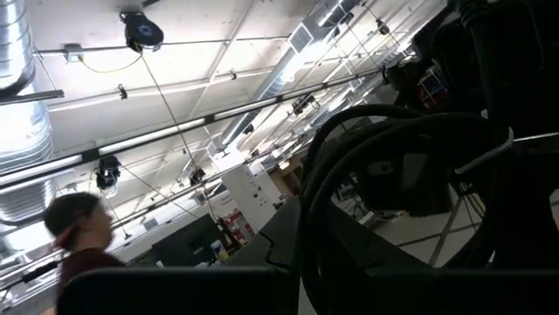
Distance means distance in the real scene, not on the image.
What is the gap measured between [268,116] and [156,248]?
288.1 cm

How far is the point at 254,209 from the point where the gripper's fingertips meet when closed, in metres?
4.330

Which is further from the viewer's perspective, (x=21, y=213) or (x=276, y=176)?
(x=276, y=176)

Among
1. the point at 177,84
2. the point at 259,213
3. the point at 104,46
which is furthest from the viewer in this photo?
the point at 259,213

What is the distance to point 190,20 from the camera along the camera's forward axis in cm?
259.5

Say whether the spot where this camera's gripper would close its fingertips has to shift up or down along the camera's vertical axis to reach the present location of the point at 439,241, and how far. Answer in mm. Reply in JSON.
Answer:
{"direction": "down", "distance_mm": 760}

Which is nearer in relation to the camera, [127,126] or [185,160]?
[127,126]

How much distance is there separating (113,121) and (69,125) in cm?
42.2

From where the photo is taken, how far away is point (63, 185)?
3401 millimetres

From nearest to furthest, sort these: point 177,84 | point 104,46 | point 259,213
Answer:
1. point 104,46
2. point 177,84
3. point 259,213

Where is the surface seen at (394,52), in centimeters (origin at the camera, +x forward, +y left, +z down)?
(455.4, -182.0, -173.4)

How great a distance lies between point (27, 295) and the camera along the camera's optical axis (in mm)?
3556

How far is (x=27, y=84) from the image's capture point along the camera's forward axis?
5.382 ft

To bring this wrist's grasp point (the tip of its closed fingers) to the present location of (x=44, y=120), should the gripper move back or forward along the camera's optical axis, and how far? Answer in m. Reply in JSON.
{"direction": "forward", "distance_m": 1.881}

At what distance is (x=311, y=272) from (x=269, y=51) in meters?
4.107

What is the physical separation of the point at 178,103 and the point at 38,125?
1.719 meters

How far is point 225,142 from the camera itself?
15.495ft

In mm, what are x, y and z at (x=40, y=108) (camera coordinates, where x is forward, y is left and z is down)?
(1890, 1631, -352)

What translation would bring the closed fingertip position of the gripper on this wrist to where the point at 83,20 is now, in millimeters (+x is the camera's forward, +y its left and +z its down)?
(1887, 1428, -1014)

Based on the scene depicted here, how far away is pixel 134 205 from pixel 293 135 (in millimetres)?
2891

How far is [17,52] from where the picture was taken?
1426mm

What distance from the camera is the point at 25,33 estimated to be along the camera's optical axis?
1.401 metres

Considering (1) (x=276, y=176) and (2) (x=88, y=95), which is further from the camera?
(1) (x=276, y=176)

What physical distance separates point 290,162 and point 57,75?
133.27 inches

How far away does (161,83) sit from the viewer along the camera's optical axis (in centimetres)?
307.4

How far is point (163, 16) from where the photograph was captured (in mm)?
2376

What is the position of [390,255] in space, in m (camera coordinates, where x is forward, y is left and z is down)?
(0.063, -0.024, 0.021)
